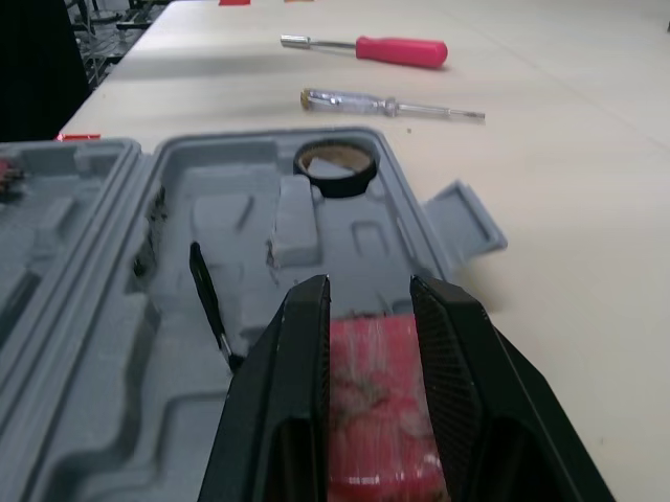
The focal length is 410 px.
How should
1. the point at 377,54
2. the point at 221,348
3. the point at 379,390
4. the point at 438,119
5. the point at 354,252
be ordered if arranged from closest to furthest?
the point at 379,390 → the point at 221,348 → the point at 354,252 → the point at 438,119 → the point at 377,54

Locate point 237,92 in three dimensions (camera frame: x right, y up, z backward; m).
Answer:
(-0.072, 0.122, -0.309)

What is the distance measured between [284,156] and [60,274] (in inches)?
4.59

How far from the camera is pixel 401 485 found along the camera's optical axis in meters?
0.083

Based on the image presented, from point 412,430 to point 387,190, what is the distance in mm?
115

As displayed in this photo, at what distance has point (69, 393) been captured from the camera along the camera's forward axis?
0.364 ft

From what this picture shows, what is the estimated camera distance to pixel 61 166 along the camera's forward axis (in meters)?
0.210

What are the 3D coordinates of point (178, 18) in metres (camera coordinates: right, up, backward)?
(-0.202, 0.309, -0.531)

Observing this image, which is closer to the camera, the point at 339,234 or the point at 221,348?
the point at 221,348

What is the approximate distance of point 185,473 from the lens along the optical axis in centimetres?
9.9

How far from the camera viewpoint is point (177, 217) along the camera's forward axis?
0.181m

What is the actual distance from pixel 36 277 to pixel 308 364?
0.134 m

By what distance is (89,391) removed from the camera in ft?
0.366

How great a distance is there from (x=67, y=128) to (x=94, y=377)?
227 millimetres

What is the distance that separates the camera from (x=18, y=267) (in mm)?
152

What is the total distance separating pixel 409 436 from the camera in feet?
0.298

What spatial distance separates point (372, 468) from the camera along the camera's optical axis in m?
0.085

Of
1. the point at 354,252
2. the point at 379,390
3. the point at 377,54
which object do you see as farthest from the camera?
the point at 377,54

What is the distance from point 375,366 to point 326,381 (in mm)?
32

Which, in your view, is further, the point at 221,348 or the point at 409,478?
the point at 221,348

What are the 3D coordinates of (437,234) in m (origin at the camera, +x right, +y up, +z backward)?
(0.040, 0.007, -0.156)
